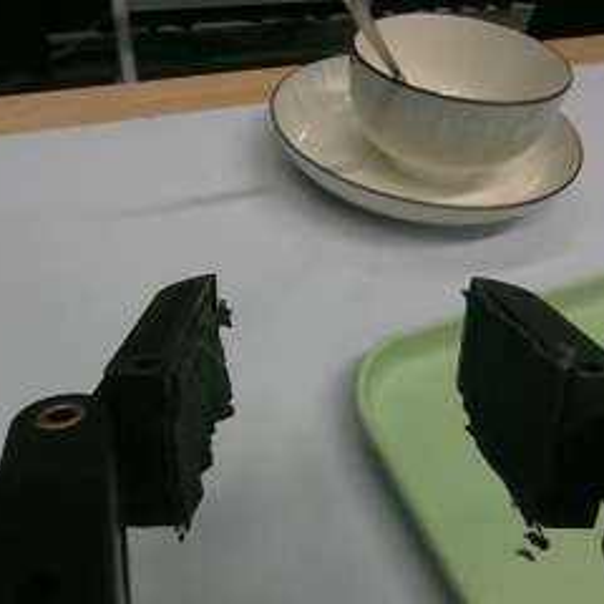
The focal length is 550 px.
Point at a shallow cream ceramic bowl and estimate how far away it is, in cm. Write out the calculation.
Location: (454, 119)
Edges: (351, 75), (551, 125)
Size in pixels = sqrt((551 - 351)^2 + (125 - 75)^2) = 206 px
Actual size ≈ 10.3 cm
Depth = focal length * actual size / size in pixels = 550 * 10.3 / 206 = 27.5 cm
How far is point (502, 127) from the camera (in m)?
0.256
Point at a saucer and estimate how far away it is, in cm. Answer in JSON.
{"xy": [330, 149], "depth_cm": 33.0}
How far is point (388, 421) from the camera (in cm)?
20.4
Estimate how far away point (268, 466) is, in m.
0.192
